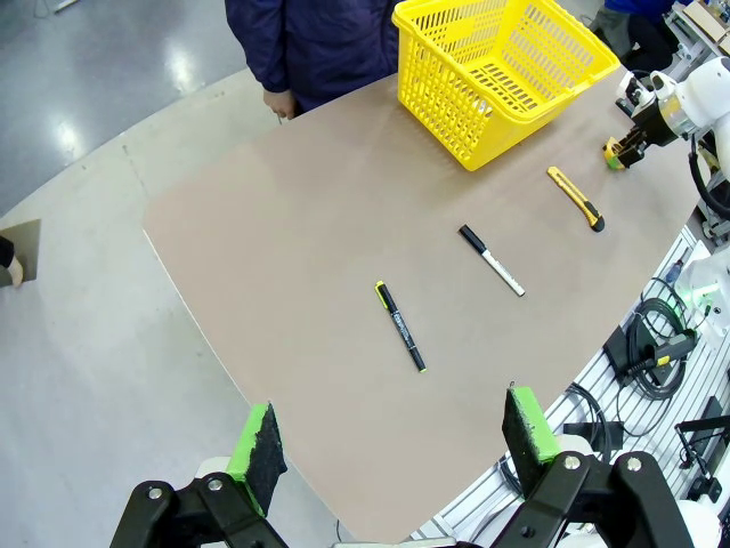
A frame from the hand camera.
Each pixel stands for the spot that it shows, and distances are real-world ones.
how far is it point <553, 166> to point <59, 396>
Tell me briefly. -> Straight-line distance, point <553, 166> to point <59, 396>: 66.1 in.
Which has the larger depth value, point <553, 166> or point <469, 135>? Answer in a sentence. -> Of point <553, 166> and point <469, 135>, the one sitting further away is point <553, 166>.
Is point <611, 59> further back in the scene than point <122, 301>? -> No.
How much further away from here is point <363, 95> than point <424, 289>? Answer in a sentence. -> Along the optical axis, point <363, 95> is offset behind point <424, 289> by 3.9 in.
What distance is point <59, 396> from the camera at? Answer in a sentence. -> The image puts point <59, 396> at a depth of 46.8 in.
